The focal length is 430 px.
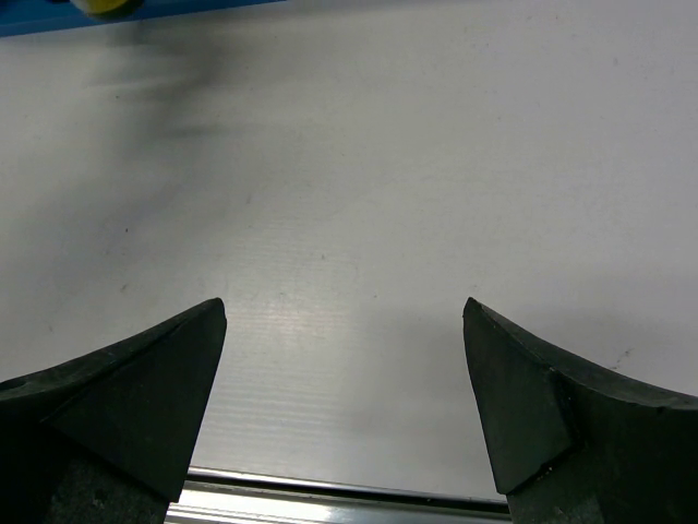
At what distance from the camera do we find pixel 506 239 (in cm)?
27.6

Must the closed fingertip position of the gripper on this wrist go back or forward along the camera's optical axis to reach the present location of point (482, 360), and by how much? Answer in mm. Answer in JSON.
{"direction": "back", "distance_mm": 24}

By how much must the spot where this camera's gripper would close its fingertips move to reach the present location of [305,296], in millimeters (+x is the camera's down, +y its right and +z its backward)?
(6, -29, -133)

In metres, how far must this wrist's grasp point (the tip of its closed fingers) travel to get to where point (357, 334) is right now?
0.123

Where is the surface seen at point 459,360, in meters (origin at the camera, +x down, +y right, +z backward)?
(0.060, 0.061, -0.255)

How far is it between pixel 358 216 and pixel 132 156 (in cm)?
19.6

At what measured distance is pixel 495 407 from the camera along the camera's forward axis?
11.3cm

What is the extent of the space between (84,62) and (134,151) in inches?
4.91

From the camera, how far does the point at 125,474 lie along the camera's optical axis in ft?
0.290

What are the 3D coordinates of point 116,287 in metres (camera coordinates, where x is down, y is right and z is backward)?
(0.020, -0.173, -0.305)

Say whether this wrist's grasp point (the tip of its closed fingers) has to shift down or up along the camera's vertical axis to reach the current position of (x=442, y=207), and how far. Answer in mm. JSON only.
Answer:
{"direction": "up", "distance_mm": 53}

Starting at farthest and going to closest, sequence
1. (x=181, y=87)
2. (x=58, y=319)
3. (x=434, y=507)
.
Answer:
(x=181, y=87) > (x=58, y=319) > (x=434, y=507)

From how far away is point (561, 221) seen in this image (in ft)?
0.903

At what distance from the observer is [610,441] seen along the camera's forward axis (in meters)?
0.061

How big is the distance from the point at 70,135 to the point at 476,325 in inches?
15.09

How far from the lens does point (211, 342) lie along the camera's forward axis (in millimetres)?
135

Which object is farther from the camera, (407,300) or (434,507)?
(407,300)

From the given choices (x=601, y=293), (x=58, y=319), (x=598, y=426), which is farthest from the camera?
(x=58, y=319)

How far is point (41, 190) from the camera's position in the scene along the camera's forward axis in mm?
345

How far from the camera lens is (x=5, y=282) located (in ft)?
1.047

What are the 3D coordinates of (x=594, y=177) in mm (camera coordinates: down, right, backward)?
(-55, 157, -282)

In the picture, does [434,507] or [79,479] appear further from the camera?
[434,507]

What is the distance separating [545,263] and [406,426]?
0.430ft

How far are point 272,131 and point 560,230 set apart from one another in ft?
0.723

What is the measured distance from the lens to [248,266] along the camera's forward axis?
296mm

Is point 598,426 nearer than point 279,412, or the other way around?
point 598,426

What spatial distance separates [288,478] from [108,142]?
299 millimetres
